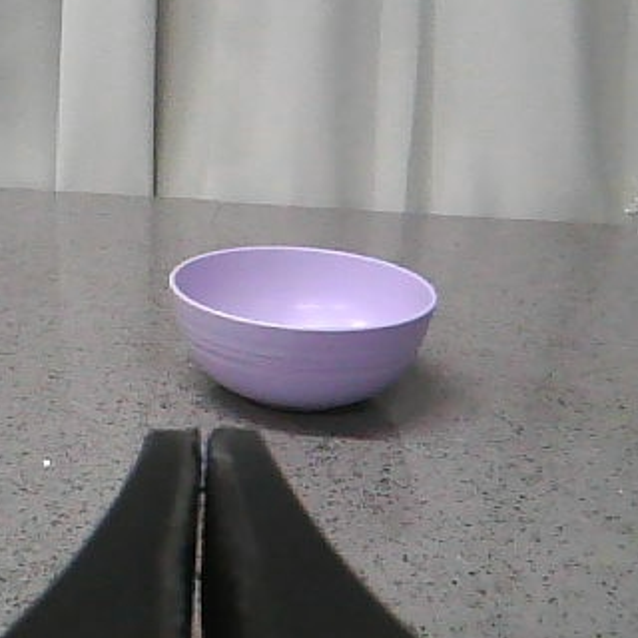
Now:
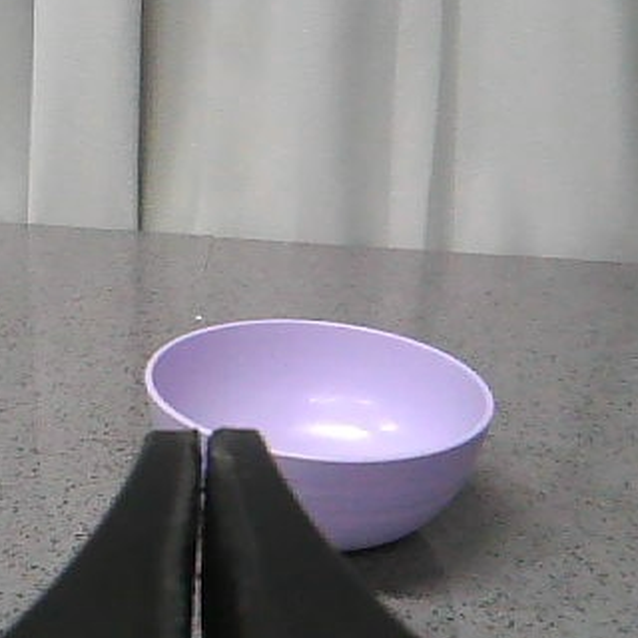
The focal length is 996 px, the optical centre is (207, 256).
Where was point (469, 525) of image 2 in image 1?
[420, 397]
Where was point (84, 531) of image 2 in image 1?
[122, 398]
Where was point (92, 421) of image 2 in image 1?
[123, 330]
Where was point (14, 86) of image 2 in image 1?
[44, 69]
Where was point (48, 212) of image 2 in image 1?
[74, 179]
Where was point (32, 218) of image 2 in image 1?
[60, 185]
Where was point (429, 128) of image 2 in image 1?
[409, 105]
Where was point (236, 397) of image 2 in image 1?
[238, 304]
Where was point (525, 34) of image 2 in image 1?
[492, 23]
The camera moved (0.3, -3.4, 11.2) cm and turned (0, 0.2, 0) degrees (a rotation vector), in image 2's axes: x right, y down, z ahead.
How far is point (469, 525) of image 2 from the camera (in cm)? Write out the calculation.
Match in image 1: (420, 397)
Lens distortion: small
Corrected for the turn = (420, 397) rotated by (0, -0.2, 0) degrees = (416, 397)
Parallax in y = 397 − 525 = -128 px
Pixels from centre = 397 − 256 = 141 px
Depth = (focal length × move down − pixels from centre × move ahead) / parallax = (996 × (-3.4) − 141 × 11.2) / (-128) = (-3386.4 − 1579.2) / (-128) = -4965.6 / (-128) = 38.8 cm
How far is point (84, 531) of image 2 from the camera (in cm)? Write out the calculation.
Match in image 1: (122, 398)
Lens distortion: small
Corrected for the turn = (122, 398) rotated by (0, -0.2, 0) degrees = (118, 398)
Parallax in y = 398 − 531 = -133 px
Pixels from centre = 398 − 256 = 142 px
Depth = (focal length × move down − pixels from centre × move ahead) / parallax = (996 × (-3.4) − 142 × 11.2) / (-133) = (-3386.4 − 1590.4) / (-133) = -4976.8 / (-133) = 37.4 cm
